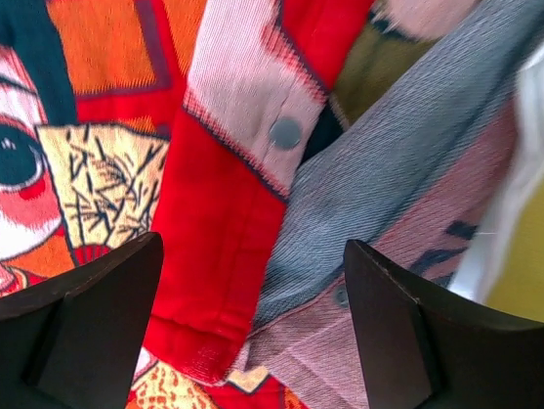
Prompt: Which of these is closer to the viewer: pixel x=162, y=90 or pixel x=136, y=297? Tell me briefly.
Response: Pixel x=136, y=297, by the look of it.

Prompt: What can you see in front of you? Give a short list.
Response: Colourful patterned fabric, red cloth, grey-blue cloth, buttons

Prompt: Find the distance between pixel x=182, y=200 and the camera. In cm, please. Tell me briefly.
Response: Its depth is about 18.3 cm.

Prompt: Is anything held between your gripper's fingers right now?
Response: No, nothing looks gripped

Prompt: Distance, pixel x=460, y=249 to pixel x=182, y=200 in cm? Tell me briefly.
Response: Roughly 13.6 cm.

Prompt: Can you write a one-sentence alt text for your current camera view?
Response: Two dark gripper fingers point toward a pile of cloth in red, grey-blue and bold patterns.

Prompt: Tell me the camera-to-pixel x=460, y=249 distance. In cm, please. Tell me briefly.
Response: 18.6 cm from the camera.

